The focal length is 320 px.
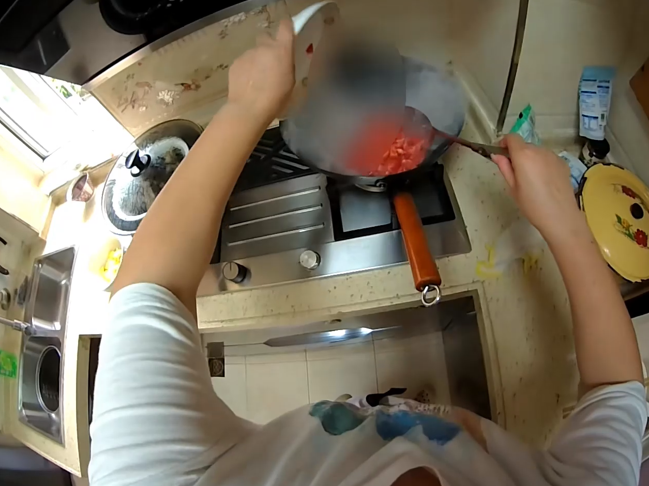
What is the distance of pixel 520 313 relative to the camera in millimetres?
500

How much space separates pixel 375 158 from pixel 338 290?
0.257 metres

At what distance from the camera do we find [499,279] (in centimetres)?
53.9

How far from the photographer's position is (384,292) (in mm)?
581

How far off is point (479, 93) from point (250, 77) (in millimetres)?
575

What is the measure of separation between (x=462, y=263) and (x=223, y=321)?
0.486m

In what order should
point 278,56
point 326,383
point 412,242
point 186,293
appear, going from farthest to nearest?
point 326,383 → point 412,242 → point 278,56 → point 186,293

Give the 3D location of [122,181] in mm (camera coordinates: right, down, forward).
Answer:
(-461, -144, 615)

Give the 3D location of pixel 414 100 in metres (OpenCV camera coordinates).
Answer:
(0.152, -0.242, 0.488)

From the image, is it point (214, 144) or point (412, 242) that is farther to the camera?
point (412, 242)

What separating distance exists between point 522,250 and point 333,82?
0.537 meters

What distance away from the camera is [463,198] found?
24.21 inches

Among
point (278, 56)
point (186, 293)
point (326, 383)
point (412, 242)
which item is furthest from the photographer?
point (326, 383)

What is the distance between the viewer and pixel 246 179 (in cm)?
75.9

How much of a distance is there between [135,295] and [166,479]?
0.147 m

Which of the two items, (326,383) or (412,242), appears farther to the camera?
(326,383)

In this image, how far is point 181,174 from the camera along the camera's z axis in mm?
272

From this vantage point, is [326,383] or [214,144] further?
[326,383]

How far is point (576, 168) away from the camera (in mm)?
552

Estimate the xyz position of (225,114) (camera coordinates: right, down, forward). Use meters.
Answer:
(-0.101, -0.132, 0.297)

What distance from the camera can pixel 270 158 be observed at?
2.504ft

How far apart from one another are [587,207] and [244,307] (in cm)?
68.5

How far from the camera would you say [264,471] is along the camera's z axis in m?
0.175
